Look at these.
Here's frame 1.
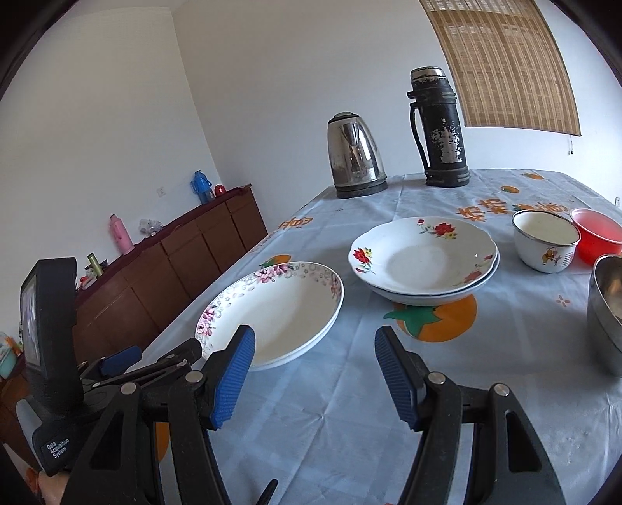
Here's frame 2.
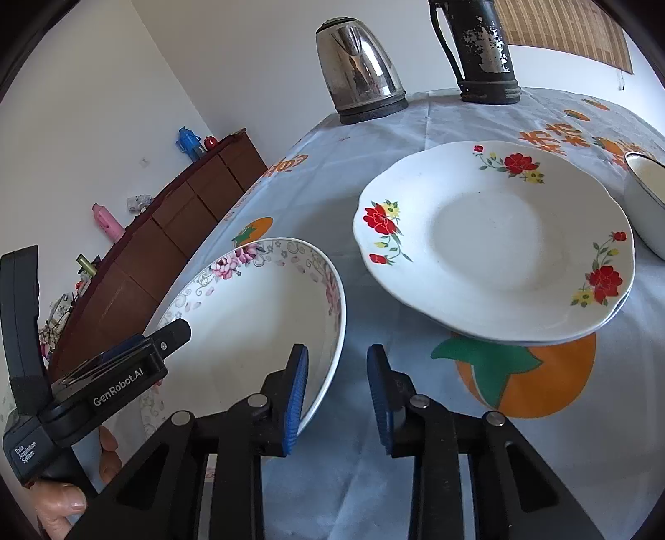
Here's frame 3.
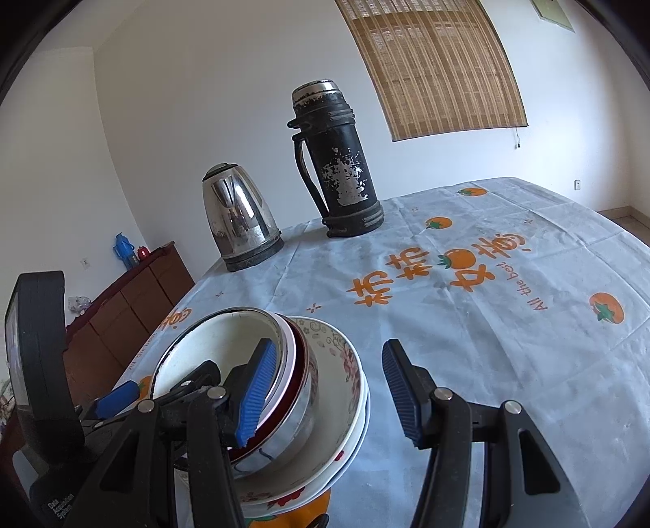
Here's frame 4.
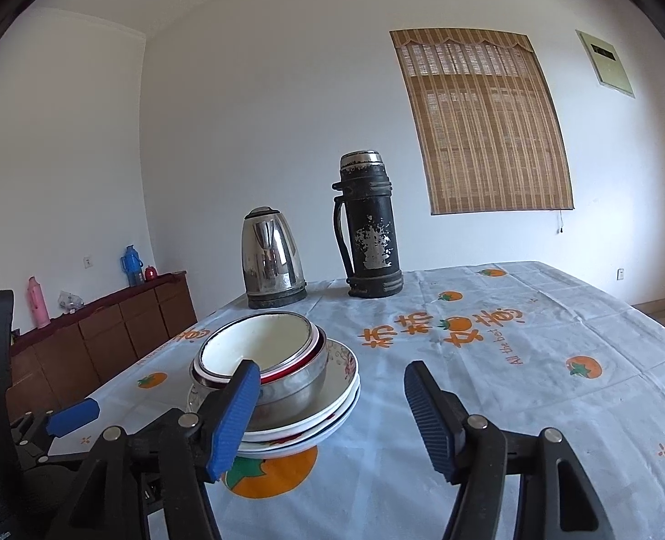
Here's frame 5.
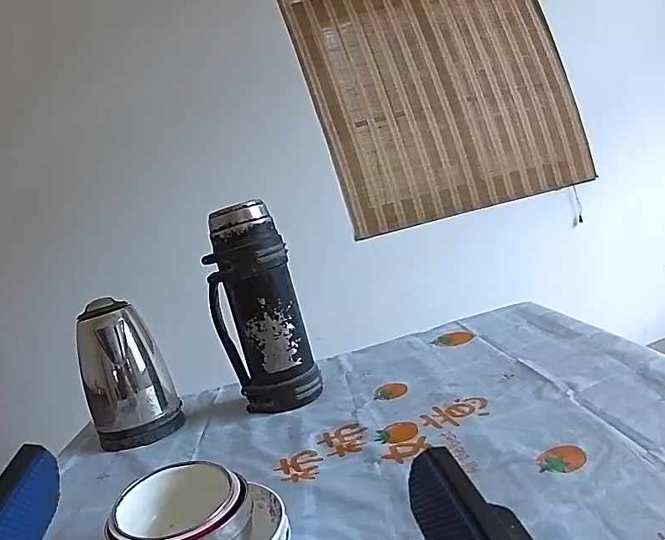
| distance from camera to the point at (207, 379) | 2.13 metres |
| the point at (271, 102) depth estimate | 2.05 metres |
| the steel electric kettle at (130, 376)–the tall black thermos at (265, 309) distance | 0.25 metres |
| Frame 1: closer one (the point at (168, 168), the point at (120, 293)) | the point at (120, 293) |
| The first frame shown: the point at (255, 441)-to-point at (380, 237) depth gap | 0.17 metres |
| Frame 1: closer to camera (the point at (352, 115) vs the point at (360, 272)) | the point at (360, 272) |
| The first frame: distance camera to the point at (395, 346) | 0.09 metres |
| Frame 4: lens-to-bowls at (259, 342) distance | 0.28 metres |
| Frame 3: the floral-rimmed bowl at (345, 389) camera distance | 0.17 metres |
